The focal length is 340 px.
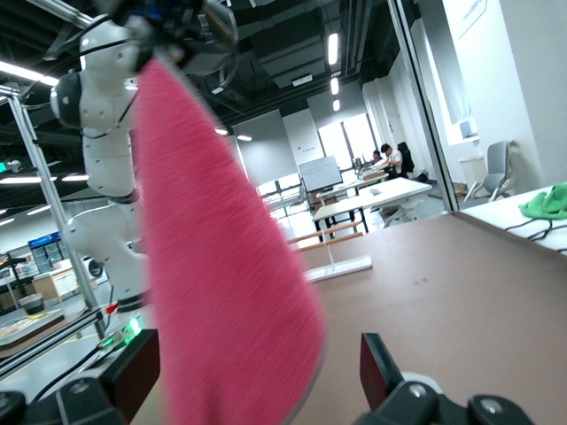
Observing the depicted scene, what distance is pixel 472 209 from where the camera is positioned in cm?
128.1

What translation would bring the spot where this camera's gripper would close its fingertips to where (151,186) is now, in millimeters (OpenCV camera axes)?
(-56, -73, 6)

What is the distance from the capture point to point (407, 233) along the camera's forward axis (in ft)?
4.059

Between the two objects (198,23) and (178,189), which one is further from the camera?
(198,23)

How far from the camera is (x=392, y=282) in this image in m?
0.822

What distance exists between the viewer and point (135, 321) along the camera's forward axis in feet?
3.019

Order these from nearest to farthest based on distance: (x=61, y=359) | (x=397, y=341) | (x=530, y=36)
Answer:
(x=397, y=341), (x=61, y=359), (x=530, y=36)

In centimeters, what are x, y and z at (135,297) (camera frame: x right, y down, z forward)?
(-40.4, 22.7, 92.1)

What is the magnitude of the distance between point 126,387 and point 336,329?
0.605 metres

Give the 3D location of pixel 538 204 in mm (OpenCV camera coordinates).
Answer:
(733, -26, 985)

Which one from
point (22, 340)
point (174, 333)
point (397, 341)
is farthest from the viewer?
point (22, 340)

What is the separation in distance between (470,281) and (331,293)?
326 mm

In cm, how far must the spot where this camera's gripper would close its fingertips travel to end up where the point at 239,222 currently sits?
5.7

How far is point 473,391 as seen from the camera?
407 mm

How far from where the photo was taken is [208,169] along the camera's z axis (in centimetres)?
17.4

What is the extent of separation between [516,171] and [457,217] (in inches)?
70.39

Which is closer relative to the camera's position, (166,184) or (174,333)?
(174,333)

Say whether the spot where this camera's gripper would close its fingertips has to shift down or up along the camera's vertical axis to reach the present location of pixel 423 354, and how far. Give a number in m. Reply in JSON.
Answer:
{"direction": "down", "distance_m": 0.151}

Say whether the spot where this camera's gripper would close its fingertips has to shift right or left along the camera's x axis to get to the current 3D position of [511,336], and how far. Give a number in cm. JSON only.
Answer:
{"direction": "right", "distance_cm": 33.3}

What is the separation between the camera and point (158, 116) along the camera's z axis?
18.3 cm

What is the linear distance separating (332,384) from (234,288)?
0.424 meters

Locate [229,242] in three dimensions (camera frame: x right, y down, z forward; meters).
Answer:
(-0.026, 0.013, 0.163)

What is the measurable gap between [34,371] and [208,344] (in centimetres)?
122.7

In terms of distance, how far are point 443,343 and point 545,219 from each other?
2.093 feet

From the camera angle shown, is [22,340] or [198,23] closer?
[198,23]

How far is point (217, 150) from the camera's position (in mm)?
179

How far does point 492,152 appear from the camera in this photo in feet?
8.954
